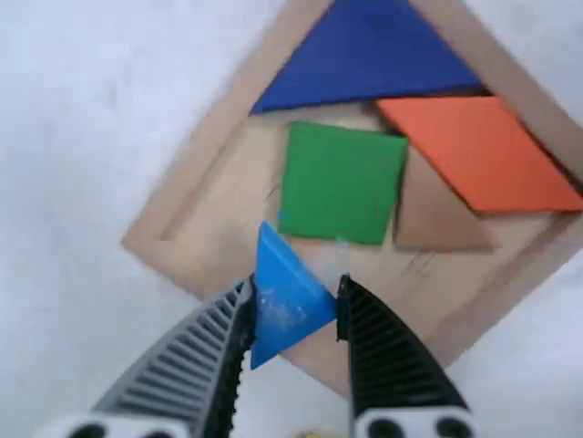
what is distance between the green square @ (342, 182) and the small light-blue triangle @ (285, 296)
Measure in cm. 4.1 centimeters.
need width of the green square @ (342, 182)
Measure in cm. 3.9 centimeters.
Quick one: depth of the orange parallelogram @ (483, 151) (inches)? 5.0 inches.
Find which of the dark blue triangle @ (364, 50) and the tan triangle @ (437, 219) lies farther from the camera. The tan triangle.
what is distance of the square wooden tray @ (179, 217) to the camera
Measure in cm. 14.4 centimeters.
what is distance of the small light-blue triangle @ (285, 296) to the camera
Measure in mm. 114 millimeters.
